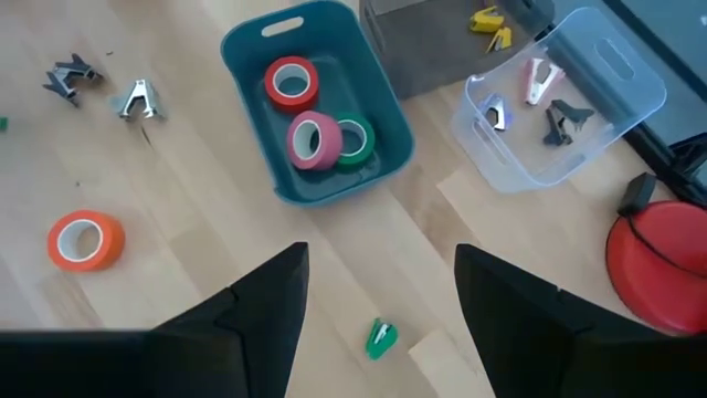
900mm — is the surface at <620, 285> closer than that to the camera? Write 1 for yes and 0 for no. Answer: 1
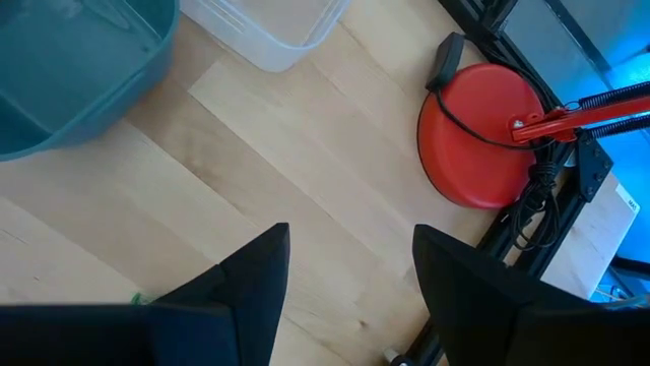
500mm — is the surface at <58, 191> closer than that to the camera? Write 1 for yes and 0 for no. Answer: 1
